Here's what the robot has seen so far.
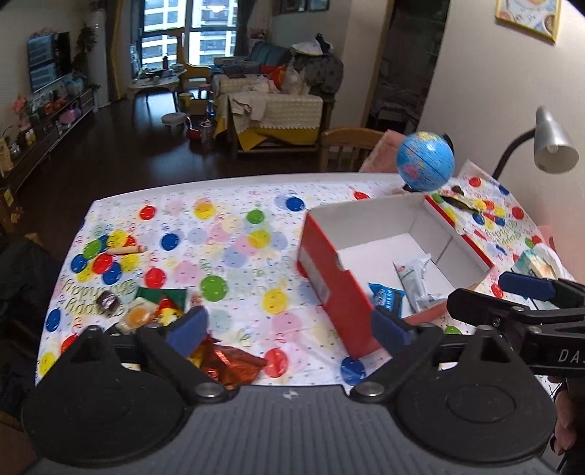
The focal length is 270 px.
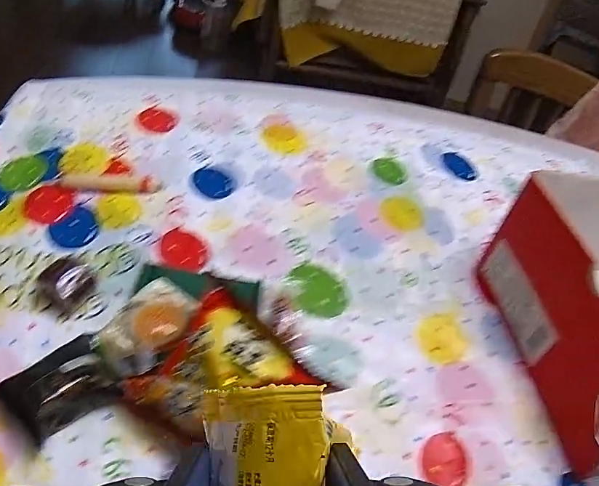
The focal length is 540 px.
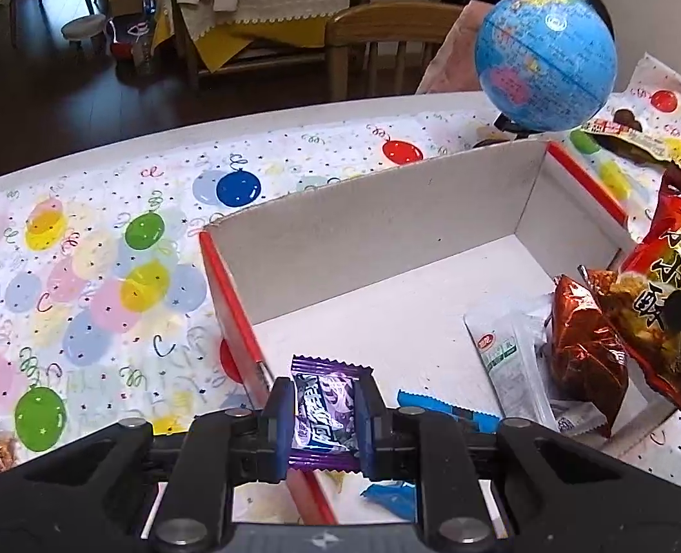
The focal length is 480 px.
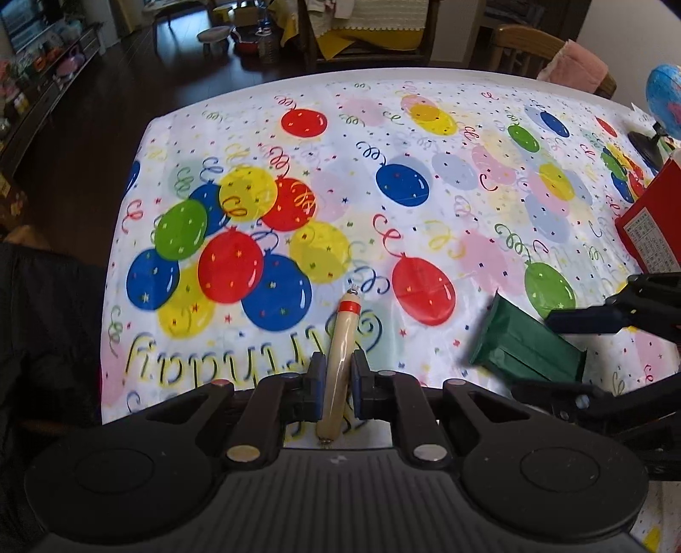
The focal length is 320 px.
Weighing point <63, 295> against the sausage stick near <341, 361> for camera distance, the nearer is the sausage stick near <341, 361>.
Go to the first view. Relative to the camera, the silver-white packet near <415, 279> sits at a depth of 43 cm.
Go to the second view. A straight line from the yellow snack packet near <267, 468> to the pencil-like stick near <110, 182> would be 36 cm long.
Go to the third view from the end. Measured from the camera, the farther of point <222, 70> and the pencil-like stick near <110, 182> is point <222, 70>.
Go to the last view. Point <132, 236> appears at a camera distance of 20 cm.
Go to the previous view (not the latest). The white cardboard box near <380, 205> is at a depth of 32 cm.
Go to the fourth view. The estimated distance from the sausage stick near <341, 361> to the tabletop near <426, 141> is 21 cm.
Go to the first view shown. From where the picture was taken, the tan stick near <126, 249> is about 44 cm away.
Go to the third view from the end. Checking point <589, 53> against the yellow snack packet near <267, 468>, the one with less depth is the yellow snack packet near <267, 468>.
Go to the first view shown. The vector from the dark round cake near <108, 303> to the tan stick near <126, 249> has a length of 13 cm.
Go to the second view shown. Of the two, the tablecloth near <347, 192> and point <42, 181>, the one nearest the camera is point <42, 181>.
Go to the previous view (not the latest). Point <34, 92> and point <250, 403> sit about 251 cm from each other.
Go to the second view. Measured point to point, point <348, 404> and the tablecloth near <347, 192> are 22 cm apart.
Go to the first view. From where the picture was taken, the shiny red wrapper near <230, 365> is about 28 cm away.
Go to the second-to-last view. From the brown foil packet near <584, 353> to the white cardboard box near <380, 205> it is 17 cm.
